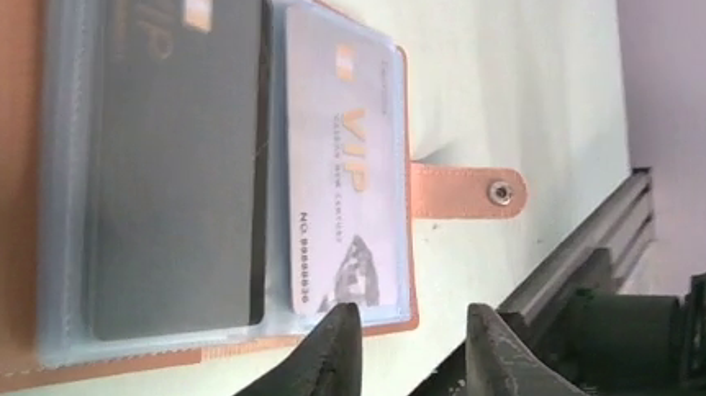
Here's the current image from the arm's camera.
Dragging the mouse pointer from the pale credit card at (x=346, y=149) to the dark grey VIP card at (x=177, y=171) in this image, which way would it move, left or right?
left
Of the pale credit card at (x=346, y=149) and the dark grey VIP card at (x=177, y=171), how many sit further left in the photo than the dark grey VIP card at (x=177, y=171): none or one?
none
